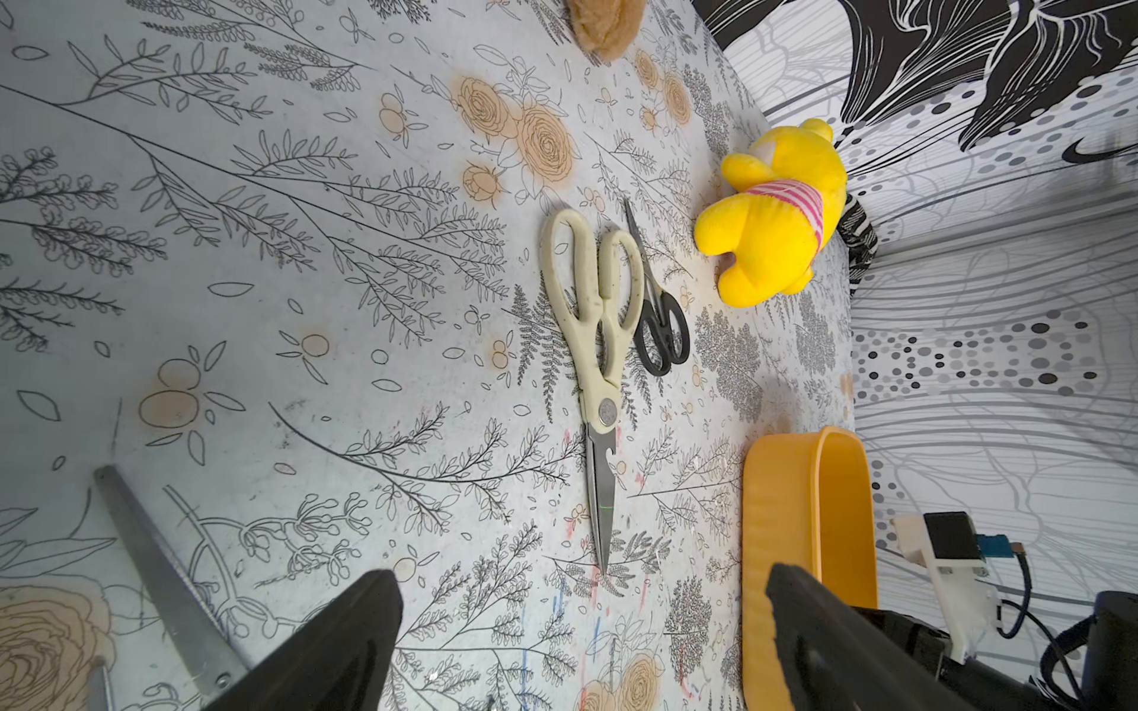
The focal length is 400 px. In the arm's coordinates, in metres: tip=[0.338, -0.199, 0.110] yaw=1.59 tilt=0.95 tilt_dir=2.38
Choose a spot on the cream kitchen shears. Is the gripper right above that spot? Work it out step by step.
Cream kitchen shears: at (593, 332)
Spot straight below the gripper: (408, 515)
Offset right in the image ≈ 0.097 m
Offset up in the image ≈ 0.083 m
Image right, in the arm's axes = (cos(yaw), sin(yaw)) = (cos(1.59), sin(1.59)) = (-0.019, 1.000)
Image up, in the arm's axes = (-sin(yaw), cos(yaw)) = (-1.000, -0.019)
Move = offset right * image right + offset up * image up = 0.097 * (-0.019, 1.000) + 0.083 * (-1.000, -0.019) = (-0.085, 0.095) m
Goal = tip + move = (0.338, -0.199) + (-0.085, 0.095) = (0.253, -0.104) m
Distance to move = sqrt((-0.085)^2 + 0.095^2) = 0.127 m
Lined up (within 0.02 m)? 0.127 >= 0.02, so no
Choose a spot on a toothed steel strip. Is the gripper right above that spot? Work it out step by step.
Toothed steel strip: at (159, 566)
Spot straight below the gripper: (408, 515)
Offset right in the image ≈ -0.071 m
Offset up in the image ≈ -0.003 m
Image right, in the arm's axes = (cos(yaw), sin(yaw)) = (cos(1.59), sin(1.59)) = (-0.019, 1.000)
Image up, in the arm's axes = (-sin(yaw), cos(yaw)) = (-1.000, -0.019)
Move = offset right * image right + offset up * image up = -0.071 * (-0.019, 1.000) + (-0.003) * (-1.000, -0.019) = (0.004, -0.071) m
Goal = tip + move = (0.338, -0.199) + (0.004, -0.071) = (0.342, -0.270) m
Distance to move = sqrt(0.004^2 + (-0.071)^2) = 0.071 m
Lined up (within 0.02 m)? 0.071 >= 0.02, so no
